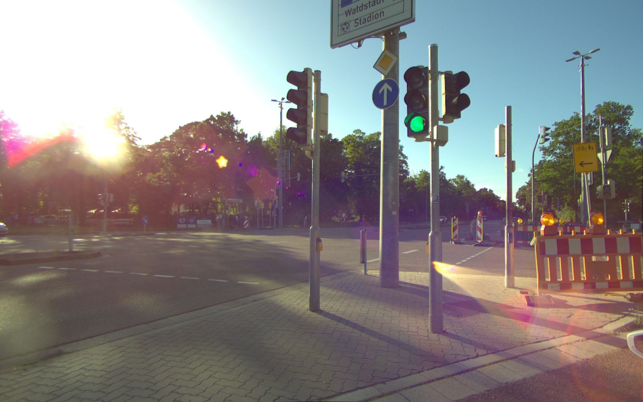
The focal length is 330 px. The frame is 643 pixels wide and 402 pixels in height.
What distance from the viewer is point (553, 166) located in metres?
57.0

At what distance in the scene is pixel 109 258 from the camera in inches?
372

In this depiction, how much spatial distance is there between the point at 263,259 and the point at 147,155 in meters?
58.1

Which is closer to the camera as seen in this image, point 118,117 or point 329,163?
point 118,117

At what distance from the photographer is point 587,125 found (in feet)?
178

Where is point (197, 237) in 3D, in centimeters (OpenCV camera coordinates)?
(-700, 178, 1819)

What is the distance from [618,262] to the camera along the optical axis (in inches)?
388

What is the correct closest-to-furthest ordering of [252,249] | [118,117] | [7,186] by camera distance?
[252,249] → [118,117] → [7,186]

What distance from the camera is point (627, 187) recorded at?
46.6 m

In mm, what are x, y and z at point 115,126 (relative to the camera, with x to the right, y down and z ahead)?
(-28807, -10155, 45542)

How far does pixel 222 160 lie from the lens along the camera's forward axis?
51.3 metres

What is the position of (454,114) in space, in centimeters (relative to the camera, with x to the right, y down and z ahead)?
(165, -109, 418)

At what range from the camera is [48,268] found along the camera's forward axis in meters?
8.04

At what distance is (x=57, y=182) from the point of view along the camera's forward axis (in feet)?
134

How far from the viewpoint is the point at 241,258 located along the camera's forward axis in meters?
9.82

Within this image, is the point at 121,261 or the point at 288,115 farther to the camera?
the point at 121,261

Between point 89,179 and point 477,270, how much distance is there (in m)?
47.5

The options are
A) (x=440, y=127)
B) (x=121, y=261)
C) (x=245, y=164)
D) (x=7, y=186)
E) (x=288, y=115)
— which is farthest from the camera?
(x=7, y=186)

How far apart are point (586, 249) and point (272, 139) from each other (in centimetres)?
6270

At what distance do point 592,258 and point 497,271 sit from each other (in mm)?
4951

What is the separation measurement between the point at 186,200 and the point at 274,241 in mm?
40411

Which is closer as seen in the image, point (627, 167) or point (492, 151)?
point (492, 151)

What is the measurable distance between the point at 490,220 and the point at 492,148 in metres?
10.0
